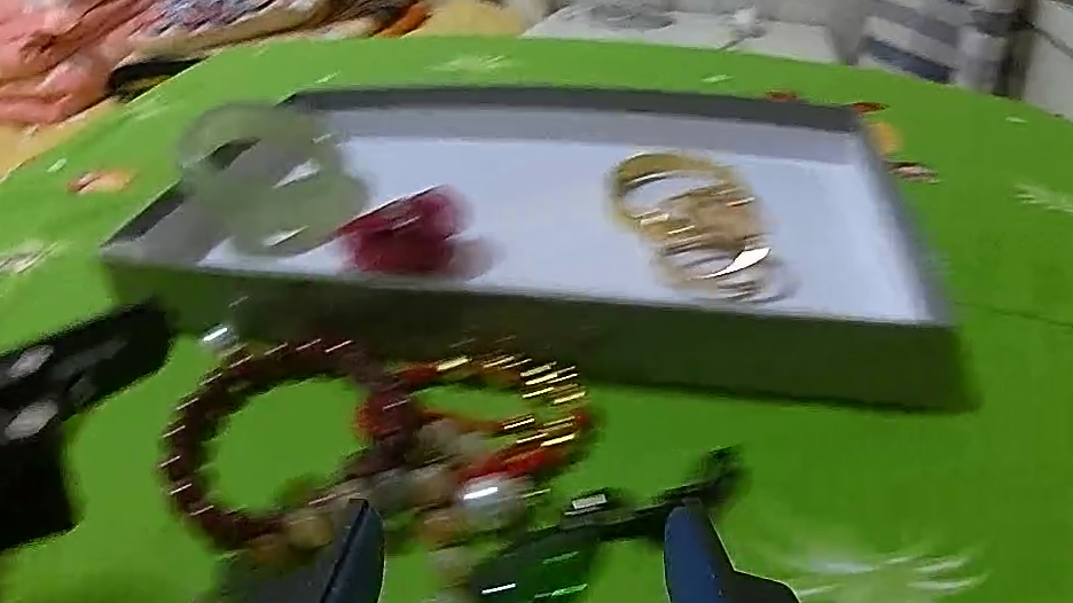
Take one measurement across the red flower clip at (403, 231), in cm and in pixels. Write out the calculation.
Real size ~ 4.3 cm
Edges: (341, 231), (460, 231)
Size in pixels = 460 - 341 = 119 px
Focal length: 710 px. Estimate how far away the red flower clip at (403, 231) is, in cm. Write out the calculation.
Depth = focal length * real size / size in pixels = 710 * 4.3 / 119 = 25.7 cm
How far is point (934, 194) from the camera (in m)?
0.296
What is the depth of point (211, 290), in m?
0.224
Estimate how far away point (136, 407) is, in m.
0.214
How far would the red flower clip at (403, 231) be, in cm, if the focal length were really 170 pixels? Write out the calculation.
Depth = focal length * real size / size in pixels = 170 * 4.3 / 119 = 6.1 cm
